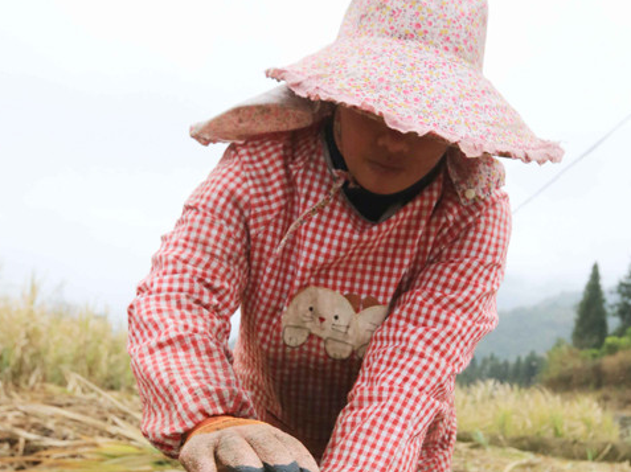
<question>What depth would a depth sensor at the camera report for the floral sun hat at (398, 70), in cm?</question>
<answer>108.5cm</answer>
